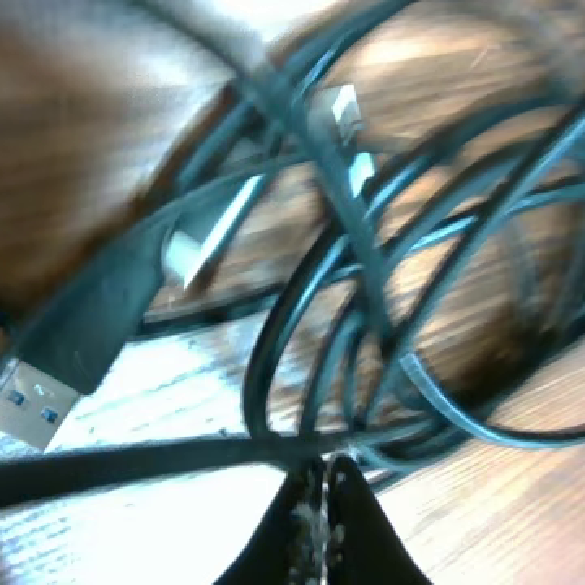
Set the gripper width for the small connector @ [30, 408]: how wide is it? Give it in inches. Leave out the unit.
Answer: 0.5
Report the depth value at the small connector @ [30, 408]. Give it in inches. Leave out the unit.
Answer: 4.1
